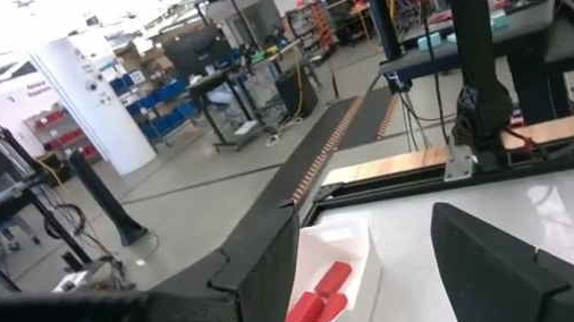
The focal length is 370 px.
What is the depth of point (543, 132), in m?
0.70
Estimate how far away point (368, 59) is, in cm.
544.0
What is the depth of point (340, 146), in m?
3.28
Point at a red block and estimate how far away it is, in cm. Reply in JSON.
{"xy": [328, 286], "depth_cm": 56.2}
